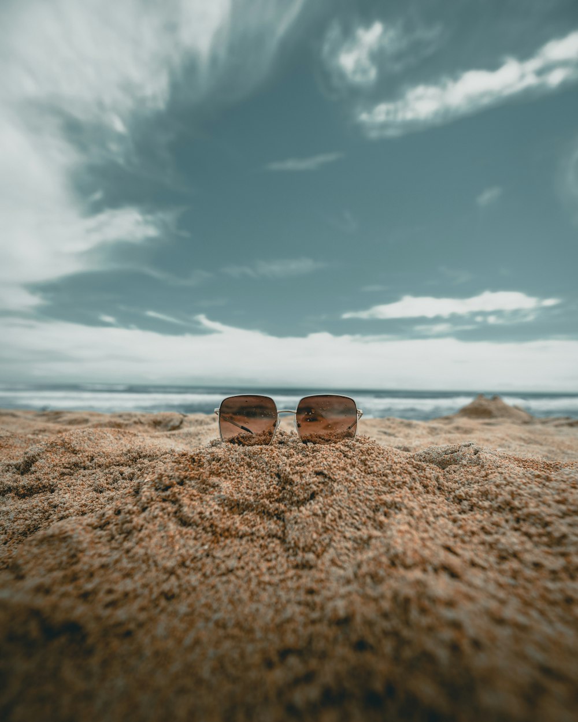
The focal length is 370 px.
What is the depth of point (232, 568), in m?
0.210
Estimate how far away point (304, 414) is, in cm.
35.9
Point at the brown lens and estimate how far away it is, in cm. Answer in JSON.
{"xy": [326, 419], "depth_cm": 36.0}
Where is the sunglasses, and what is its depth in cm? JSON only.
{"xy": [307, 419], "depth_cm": 35.8}
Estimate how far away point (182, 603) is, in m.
0.191
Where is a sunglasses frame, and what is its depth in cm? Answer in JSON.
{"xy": [289, 412], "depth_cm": 39.6}
